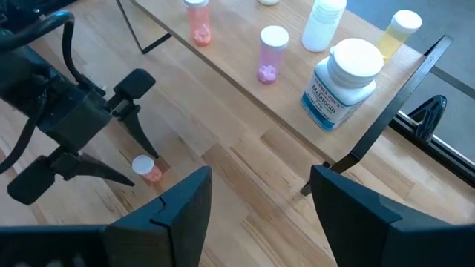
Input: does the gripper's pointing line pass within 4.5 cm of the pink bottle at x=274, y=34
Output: no
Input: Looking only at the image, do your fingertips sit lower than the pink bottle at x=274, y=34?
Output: yes
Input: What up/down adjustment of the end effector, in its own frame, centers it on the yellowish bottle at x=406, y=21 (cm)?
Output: up by 7.7 cm
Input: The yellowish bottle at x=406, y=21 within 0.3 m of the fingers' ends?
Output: yes
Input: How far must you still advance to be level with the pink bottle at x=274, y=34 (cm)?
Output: 14.6 cm
